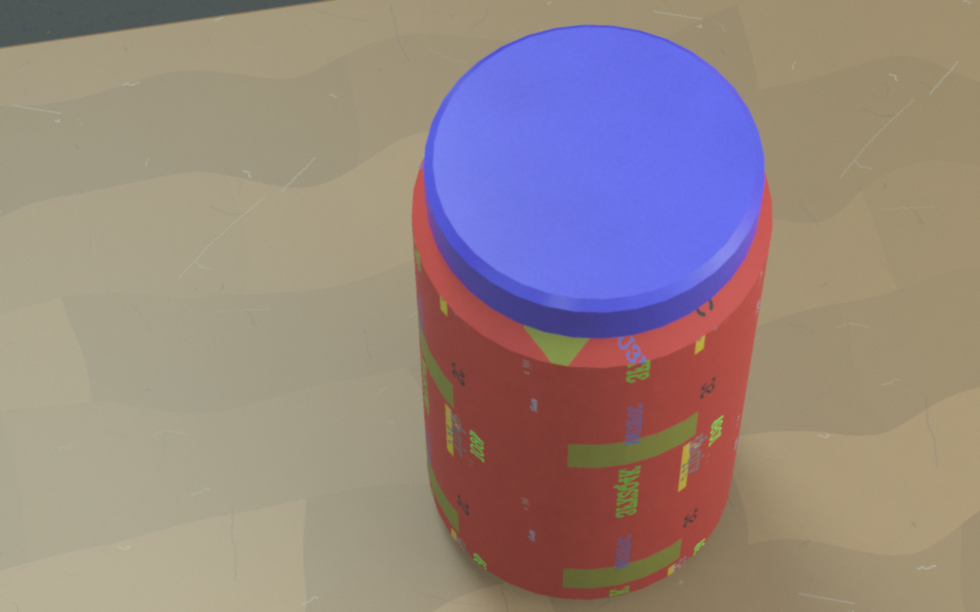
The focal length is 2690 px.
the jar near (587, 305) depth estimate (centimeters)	54.6
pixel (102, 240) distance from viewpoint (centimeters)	72.5
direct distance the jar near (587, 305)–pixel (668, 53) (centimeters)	6.4
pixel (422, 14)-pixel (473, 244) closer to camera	pixel (473, 244)
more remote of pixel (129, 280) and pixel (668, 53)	pixel (129, 280)
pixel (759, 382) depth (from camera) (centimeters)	70.2
